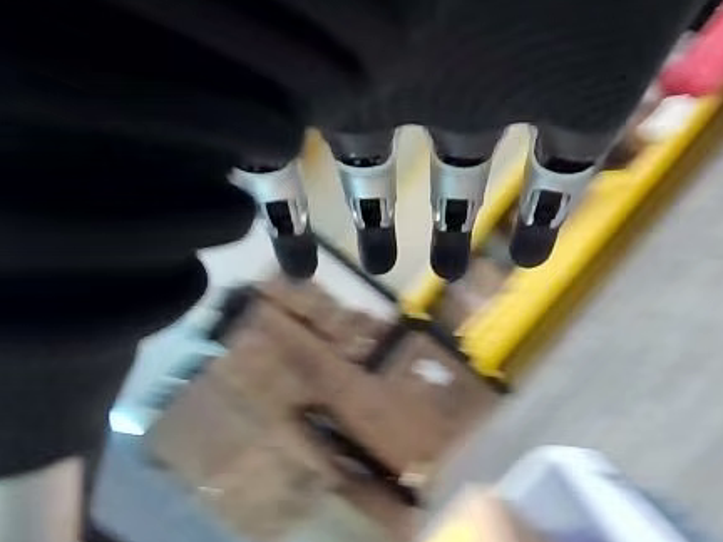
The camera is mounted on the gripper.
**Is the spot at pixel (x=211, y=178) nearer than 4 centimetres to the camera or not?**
no

